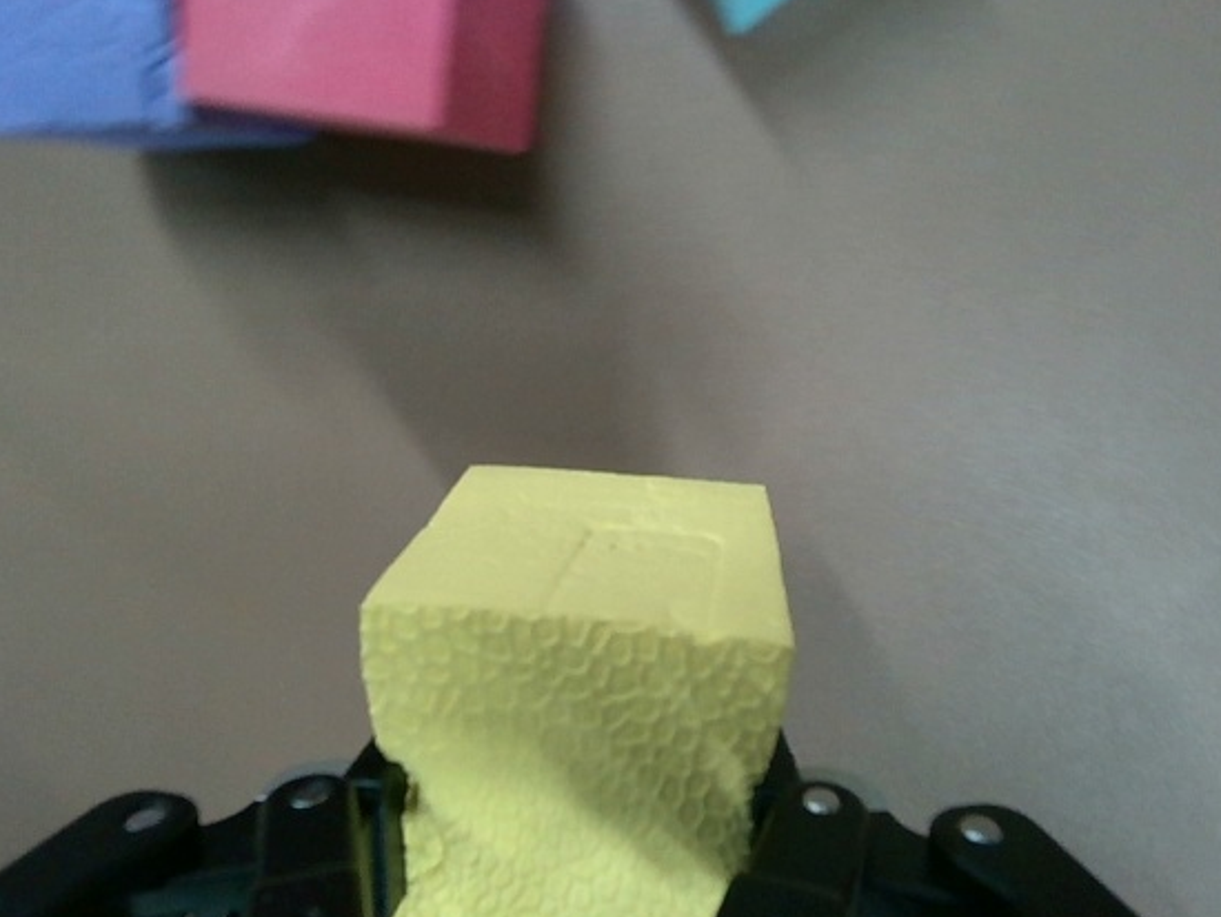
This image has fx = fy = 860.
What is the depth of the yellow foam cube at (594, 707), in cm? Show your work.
Real size: about 5.8 cm
Edge pixels: (371, 707), (782, 707)
Size in pixels = 782 - 371 = 411 px
Depth = focal length * real size / size in pixels = 860 * 5.8 / 411 = 12.1 cm
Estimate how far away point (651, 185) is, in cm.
23.0
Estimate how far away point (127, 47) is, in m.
0.184
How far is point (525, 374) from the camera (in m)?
0.248
